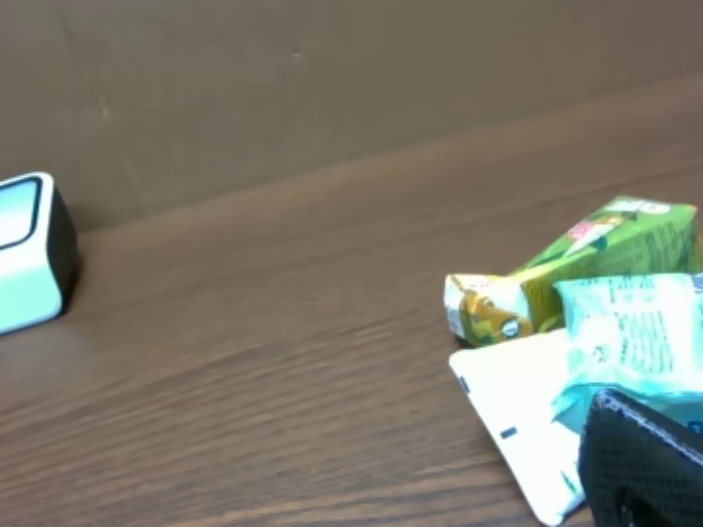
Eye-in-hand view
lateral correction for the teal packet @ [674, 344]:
Right
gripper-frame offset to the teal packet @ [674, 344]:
145 mm right, 74 mm down and 114 mm forward
